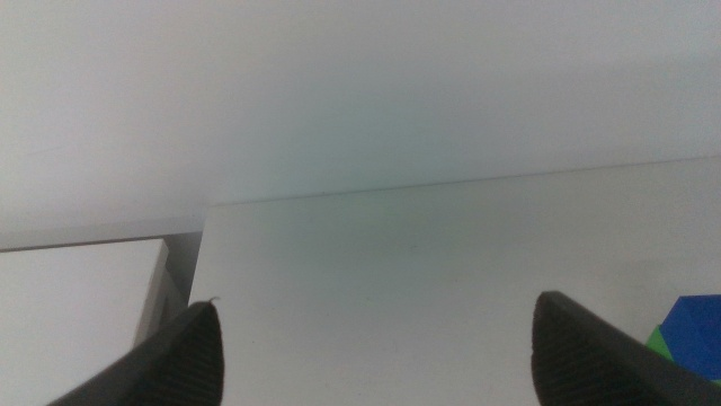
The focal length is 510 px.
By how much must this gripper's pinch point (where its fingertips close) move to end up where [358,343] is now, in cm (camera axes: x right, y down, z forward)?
(-0.5, 12.9, 46.3)

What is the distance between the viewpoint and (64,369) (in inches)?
23.13

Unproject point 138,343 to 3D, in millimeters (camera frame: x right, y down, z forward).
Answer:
(-265, 168, 614)

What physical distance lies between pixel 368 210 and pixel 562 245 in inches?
10.31

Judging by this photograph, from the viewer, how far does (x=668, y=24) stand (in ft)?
1.93

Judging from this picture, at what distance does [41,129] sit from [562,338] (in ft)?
2.34

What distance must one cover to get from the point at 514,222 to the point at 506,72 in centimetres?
20.0

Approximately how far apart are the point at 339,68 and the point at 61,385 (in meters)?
0.48

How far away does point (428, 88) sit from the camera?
632 mm

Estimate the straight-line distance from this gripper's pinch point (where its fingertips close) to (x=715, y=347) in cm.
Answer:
39.4

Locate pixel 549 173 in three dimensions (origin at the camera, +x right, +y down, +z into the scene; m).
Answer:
(0.278, -0.044, 0.752)

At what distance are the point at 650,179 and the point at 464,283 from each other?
0.33 meters

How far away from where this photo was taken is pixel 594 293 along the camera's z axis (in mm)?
603

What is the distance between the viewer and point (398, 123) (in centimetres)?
66.9

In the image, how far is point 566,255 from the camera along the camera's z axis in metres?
0.65

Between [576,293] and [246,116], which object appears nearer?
[576,293]

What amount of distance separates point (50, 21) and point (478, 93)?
492mm

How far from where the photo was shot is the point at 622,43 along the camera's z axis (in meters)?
0.60

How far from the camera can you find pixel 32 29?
0.55 metres

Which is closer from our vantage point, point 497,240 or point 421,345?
point 421,345

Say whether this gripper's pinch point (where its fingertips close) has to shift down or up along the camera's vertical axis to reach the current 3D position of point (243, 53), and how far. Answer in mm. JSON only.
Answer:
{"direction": "up", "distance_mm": 203}

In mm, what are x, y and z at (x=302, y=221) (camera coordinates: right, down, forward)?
(-82, 26, 727)

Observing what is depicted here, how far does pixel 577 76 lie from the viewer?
631mm

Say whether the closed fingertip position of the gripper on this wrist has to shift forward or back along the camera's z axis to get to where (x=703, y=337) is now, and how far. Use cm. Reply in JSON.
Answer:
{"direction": "forward", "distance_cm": 27.7}

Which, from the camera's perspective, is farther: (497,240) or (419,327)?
(497,240)

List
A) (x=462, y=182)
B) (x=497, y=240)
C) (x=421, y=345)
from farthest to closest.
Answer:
(x=462, y=182) > (x=497, y=240) > (x=421, y=345)

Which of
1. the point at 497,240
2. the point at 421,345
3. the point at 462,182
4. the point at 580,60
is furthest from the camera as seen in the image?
the point at 462,182
